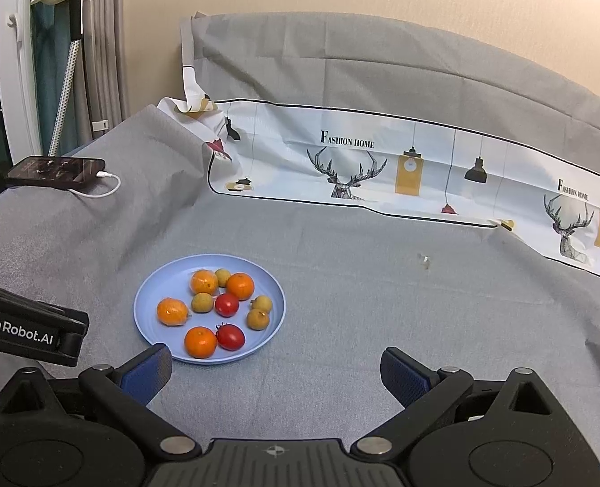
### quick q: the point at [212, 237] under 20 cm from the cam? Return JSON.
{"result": false}

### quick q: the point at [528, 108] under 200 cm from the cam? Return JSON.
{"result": true}

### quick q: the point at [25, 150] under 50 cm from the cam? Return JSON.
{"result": false}

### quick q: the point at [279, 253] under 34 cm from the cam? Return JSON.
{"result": false}

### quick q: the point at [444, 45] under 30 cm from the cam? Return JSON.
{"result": false}

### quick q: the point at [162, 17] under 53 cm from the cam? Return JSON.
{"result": false}

